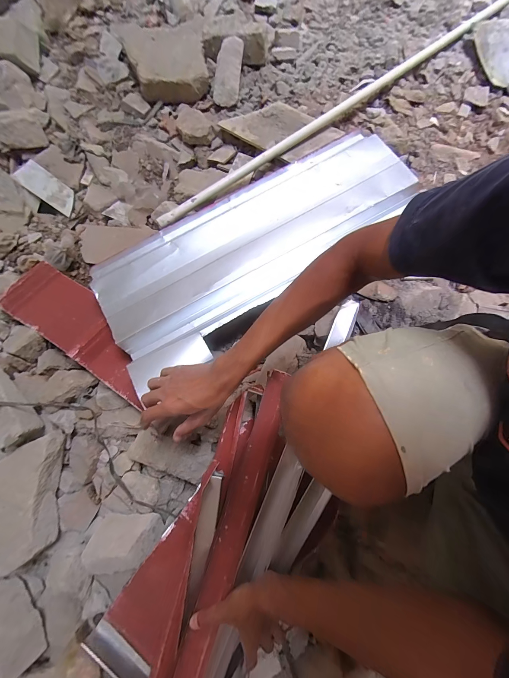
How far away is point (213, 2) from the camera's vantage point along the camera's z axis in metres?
1.028

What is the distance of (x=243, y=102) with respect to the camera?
0.887 meters

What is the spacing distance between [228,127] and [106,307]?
2.239 ft

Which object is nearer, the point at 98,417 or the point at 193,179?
the point at 98,417

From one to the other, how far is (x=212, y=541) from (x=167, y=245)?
25.63 inches

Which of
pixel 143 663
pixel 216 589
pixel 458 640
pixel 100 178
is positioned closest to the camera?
pixel 458 640

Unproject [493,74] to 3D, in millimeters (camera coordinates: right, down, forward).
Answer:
(819, -904, 901)

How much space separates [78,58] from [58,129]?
30.9cm

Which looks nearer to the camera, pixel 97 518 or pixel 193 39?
pixel 97 518

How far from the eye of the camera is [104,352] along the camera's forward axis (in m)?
0.658

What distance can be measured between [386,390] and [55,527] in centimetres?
81.7

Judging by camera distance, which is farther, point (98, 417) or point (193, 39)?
point (193, 39)

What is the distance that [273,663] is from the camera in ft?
1.910

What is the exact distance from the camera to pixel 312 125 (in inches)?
30.35

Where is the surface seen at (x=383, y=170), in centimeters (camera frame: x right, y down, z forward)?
(32.9, -43.0, 67.1)

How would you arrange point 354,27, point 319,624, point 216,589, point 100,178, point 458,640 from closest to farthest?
1. point 458,640
2. point 319,624
3. point 216,589
4. point 100,178
5. point 354,27

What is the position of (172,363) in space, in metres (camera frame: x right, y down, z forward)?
(-0.177, 0.052, 0.565)

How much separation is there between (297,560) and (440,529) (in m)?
0.268

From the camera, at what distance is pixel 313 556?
0.526 meters

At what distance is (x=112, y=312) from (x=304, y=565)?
67.9 centimetres

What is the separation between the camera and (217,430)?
2.108 ft

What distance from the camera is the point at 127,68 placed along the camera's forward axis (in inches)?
36.65

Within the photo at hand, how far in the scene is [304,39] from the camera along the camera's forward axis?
0.944 meters
